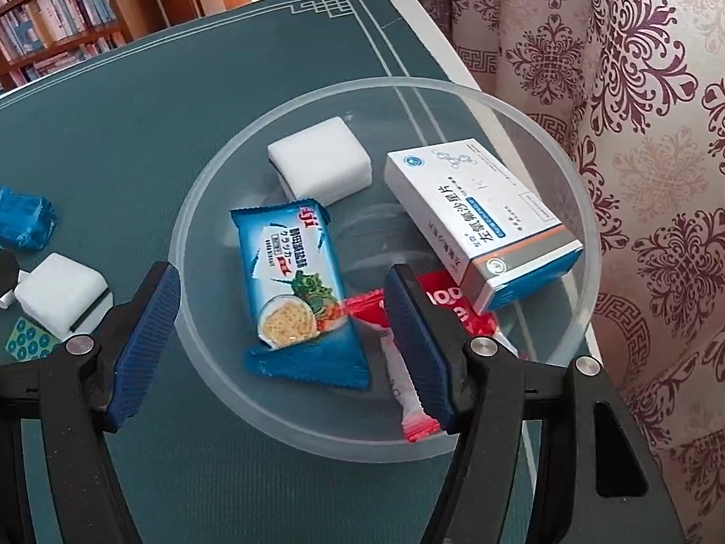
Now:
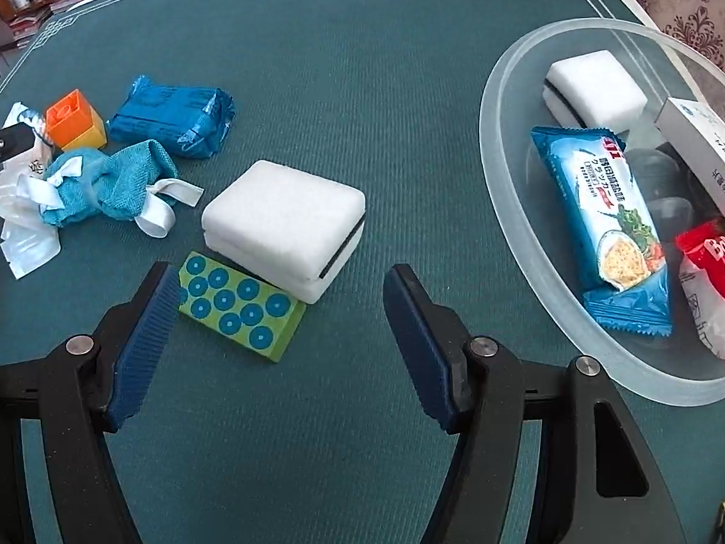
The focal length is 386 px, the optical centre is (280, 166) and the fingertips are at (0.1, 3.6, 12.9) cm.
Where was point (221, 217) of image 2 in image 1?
[22, 295]
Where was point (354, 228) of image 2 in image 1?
[96, 299]
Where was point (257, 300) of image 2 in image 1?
[48, 347]
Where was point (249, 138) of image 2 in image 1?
[68, 231]
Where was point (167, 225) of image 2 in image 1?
[6, 300]
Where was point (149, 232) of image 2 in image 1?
[0, 305]
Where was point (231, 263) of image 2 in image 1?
[37, 323]
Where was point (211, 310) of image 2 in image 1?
[26, 355]
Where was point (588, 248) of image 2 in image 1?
[249, 313]
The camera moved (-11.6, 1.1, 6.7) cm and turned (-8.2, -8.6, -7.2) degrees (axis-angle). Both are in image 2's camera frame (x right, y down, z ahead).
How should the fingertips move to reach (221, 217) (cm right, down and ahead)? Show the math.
Same point in image 1: (22, 295)
Lens distortion: too large to triangulate
Depth by eye ≈ 16.0 cm
Right of the camera = (x - centre x) · depth / focal length = (221 - 280) · 16.0 / 386 = -2.4 cm
Down from the camera = (y - centre y) · depth / focal length = (217 - 166) · 16.0 / 386 = 2.1 cm
From the fingertips = (right, down, depth) - fingertips = (-2.4, 2.1, 16.0) - (0.1, 3.6, 12.9) = (-2.5, -1.5, 3.1) cm
Would the fingertips close on that exact spot? no
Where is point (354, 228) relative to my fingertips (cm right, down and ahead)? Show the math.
Same point in image 1: (96, 299)
Lens distortion: too large to triangulate
Depth by eye ≈ 15.7 cm
Right of the camera = (x - centre x) · depth / focal length = (354 - 280) · 15.7 / 386 = 3.0 cm
Down from the camera = (y - centre y) · depth / focal length = (228 - 166) · 15.7 / 386 = 2.5 cm
From the fingertips = (right, down, depth) - fingertips = (3.0, 2.5, 15.7) - (0.1, 3.6, 12.9) = (2.9, -1.1, 2.8) cm
Would the fingertips close on that exact spot? no
